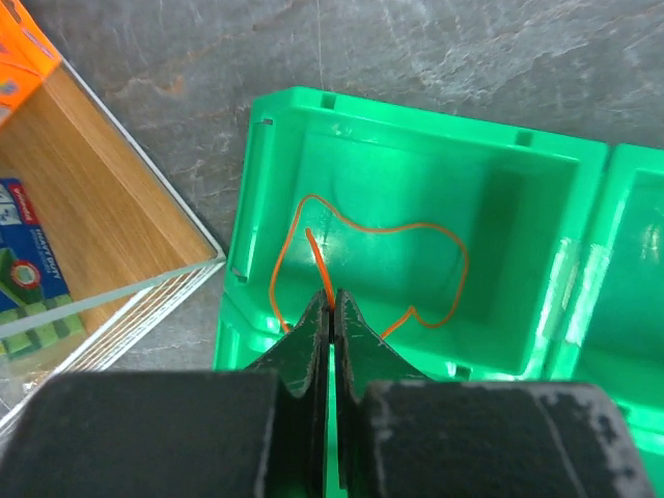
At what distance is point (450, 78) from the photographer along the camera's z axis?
25.1 centimetres

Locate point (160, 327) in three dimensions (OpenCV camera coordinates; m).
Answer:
(-0.134, 0.058, 0.304)

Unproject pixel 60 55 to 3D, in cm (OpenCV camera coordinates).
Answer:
(-19.6, -13.7, 28.4)

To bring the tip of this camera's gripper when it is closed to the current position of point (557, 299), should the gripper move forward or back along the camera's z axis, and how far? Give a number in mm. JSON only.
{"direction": "forward", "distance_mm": 31}

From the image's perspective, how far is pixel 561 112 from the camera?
0.243 metres

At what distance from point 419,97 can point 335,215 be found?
92 millimetres

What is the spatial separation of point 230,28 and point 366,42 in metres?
0.092

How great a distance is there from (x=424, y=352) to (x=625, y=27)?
8.65 inches

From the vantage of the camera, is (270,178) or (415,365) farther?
(270,178)

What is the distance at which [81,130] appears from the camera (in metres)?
0.280

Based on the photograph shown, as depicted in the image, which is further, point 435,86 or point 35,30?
point 35,30

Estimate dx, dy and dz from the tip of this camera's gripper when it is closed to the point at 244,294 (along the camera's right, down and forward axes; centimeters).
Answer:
(-5.0, 0.5, 7.8)

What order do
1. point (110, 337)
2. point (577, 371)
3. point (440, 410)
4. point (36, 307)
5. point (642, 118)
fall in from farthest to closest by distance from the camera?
point (110, 337)
point (36, 307)
point (642, 118)
point (577, 371)
point (440, 410)

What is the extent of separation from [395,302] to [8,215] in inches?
10.53

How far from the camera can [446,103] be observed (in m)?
0.253

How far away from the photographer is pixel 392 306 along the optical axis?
0.267m

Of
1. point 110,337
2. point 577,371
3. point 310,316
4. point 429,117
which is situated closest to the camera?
point 310,316

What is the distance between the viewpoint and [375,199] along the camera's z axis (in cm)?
26.5

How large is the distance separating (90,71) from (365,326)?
0.968 feet

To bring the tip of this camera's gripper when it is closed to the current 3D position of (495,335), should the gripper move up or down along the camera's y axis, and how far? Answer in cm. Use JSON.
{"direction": "down", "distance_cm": 3.0}

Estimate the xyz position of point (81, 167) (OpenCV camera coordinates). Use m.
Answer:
(-0.181, -0.058, 0.284)

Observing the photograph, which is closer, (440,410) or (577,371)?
(440,410)

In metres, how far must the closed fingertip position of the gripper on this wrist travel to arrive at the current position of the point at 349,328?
0.042

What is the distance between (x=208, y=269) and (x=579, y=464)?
271 millimetres

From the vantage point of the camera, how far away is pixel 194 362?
0.303 metres

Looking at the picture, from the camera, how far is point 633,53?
0.234 metres

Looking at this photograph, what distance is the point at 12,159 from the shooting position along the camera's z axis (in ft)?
0.955
